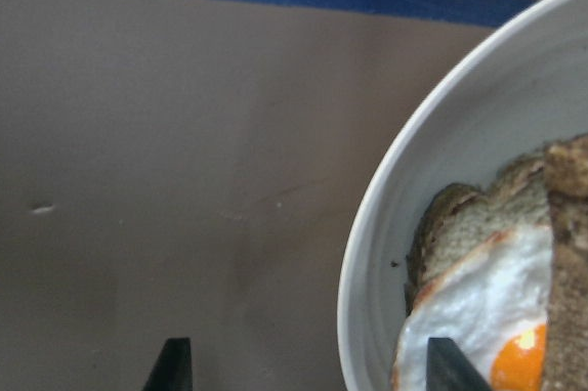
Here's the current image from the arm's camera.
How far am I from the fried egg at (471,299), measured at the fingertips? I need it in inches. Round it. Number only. 2
